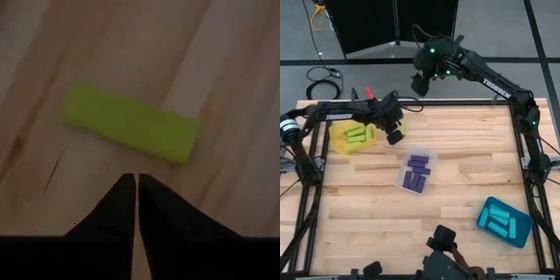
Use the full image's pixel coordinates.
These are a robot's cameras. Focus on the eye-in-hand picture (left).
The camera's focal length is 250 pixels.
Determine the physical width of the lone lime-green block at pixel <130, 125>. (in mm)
Width-wise, the lone lime-green block at pixel <130, 125> comes in at 27 millimeters.
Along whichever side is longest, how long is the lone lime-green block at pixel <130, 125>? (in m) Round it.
The span of the lone lime-green block at pixel <130, 125> along its longest direction is 0.08 meters.
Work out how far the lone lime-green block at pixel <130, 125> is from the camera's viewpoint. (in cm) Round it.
From where the picture was taken, the lone lime-green block at pixel <130, 125> is about 14 centimeters away.
